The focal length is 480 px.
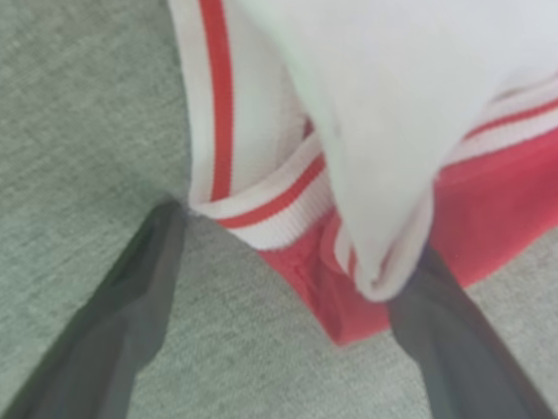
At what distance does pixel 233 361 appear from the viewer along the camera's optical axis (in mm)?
117

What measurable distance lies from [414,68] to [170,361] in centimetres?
8.5

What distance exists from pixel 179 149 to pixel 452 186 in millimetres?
57

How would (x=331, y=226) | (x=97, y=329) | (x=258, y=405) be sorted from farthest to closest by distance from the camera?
(x=258, y=405) → (x=331, y=226) → (x=97, y=329)

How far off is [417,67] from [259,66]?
2.7cm

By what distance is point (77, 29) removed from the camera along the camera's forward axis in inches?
3.03

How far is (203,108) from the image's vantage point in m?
0.084

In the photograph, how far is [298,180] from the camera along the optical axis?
9.0 cm

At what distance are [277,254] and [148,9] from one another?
0.052 meters

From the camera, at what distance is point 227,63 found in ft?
0.255

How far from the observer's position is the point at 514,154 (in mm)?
94

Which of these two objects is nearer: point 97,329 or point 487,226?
point 97,329

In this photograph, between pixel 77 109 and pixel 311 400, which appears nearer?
pixel 77 109

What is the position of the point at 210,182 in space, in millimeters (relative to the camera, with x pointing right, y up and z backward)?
(-13, 5, -92)

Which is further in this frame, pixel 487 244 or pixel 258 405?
pixel 258 405

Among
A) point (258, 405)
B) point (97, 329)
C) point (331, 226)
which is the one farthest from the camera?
point (258, 405)

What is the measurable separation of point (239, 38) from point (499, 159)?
0.191 feet

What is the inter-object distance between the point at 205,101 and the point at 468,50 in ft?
0.154

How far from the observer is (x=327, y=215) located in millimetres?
94

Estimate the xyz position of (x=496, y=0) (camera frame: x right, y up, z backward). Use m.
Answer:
(0.037, 0.035, -0.076)

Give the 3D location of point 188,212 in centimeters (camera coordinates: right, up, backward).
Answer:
(-1.8, 0.0, -9.5)

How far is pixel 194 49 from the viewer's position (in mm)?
78

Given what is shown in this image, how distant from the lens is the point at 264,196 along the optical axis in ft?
0.300
